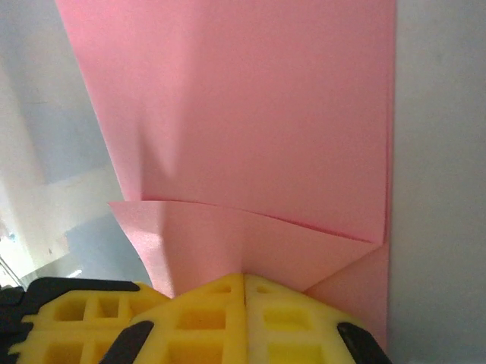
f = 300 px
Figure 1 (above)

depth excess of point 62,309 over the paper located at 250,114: 3.8 cm
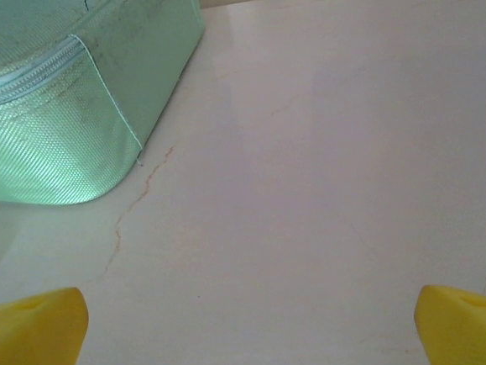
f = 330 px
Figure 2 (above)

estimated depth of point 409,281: 15.0 cm
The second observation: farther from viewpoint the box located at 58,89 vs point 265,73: point 265,73
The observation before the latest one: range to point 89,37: 9.8 cm
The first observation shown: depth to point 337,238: 6.4 cm
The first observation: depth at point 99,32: 9.3 cm
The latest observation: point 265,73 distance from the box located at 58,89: 15.8 cm
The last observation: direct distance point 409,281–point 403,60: 18.4 cm
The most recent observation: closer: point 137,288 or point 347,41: point 137,288
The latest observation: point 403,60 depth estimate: 25.7 cm
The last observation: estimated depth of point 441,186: 17.9 cm
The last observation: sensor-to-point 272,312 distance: 15.0 cm
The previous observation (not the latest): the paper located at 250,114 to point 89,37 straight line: 7.0 cm
